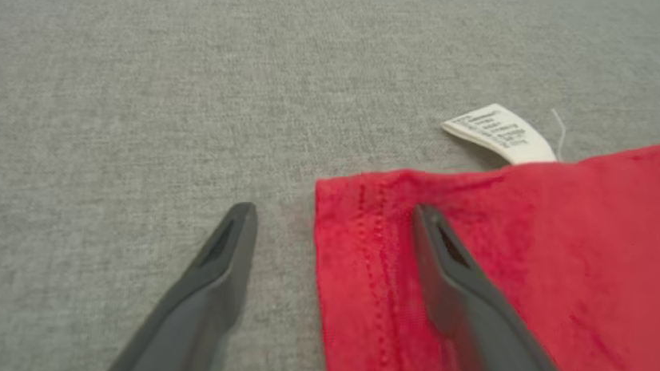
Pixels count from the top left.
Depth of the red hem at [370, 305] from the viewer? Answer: About 0.09 metres from the camera.
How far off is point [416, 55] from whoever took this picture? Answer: Roughly 0.15 metres from the viewpoint.
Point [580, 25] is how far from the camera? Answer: It's roughly 0.18 metres from the lens.
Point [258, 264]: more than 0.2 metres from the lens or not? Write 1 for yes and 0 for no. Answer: 0
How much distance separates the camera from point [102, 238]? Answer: I'd say 0.10 metres.
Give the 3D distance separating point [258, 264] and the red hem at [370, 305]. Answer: That's roughly 0.03 metres.
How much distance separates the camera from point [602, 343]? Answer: I'd estimate 0.09 metres.
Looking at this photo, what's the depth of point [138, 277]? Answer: It's 0.09 metres away.
